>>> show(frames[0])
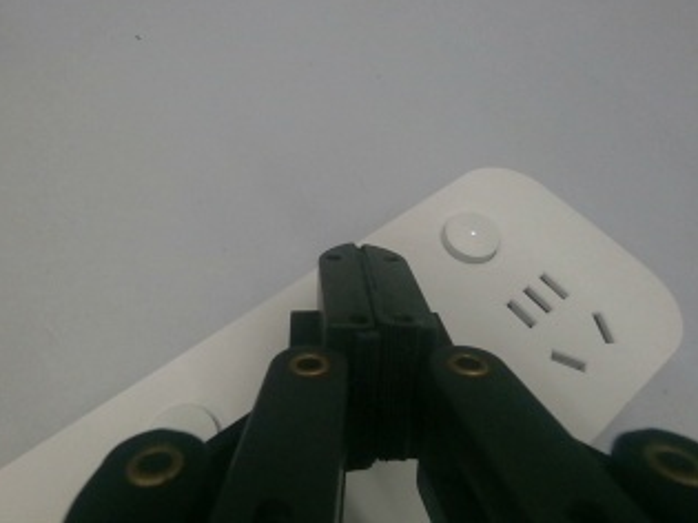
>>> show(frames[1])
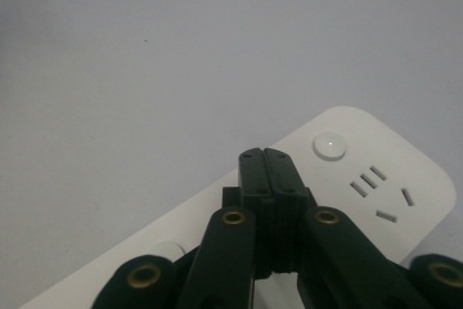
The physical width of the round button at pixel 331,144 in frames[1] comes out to 1.4 cm.
